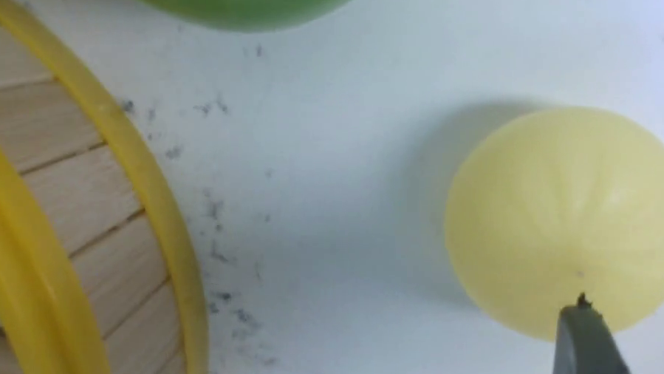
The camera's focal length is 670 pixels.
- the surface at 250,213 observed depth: 7.1 in
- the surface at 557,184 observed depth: 5.3 in
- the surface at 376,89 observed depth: 6.7 in
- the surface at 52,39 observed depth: 6.9 in
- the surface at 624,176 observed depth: 5.2 in
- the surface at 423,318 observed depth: 7.1 in
